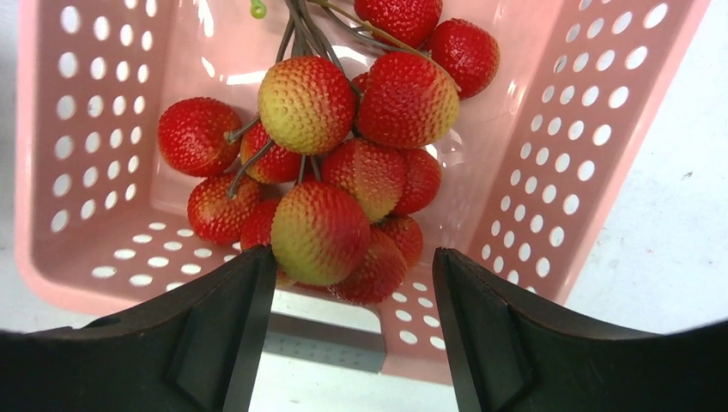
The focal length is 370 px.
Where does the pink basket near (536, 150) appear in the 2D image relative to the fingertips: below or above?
above
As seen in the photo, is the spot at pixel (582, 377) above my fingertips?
no
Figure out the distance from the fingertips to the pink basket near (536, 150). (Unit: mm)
108
